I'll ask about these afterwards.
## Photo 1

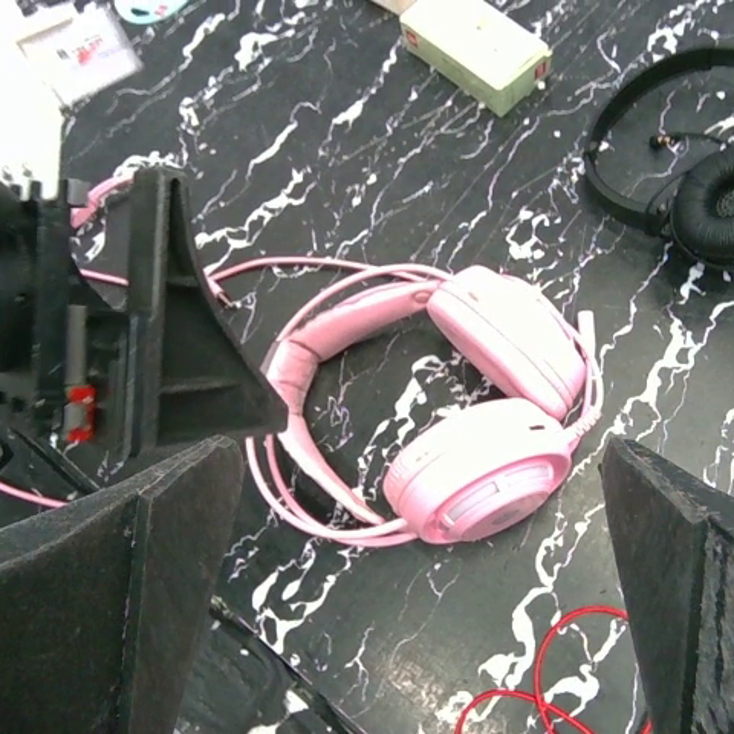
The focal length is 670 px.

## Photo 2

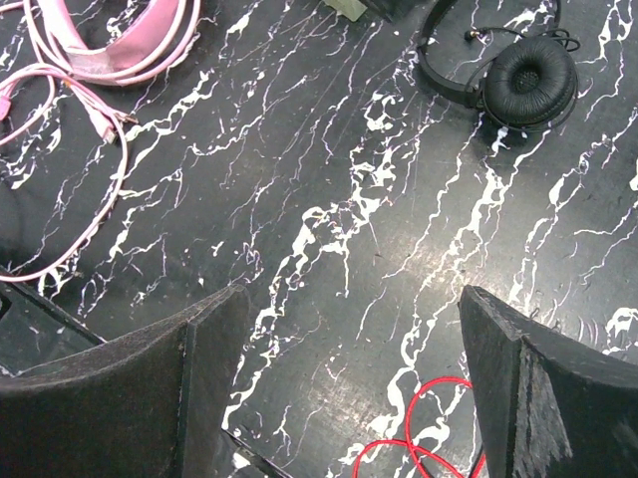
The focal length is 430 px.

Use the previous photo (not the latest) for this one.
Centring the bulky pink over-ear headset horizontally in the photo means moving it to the left.
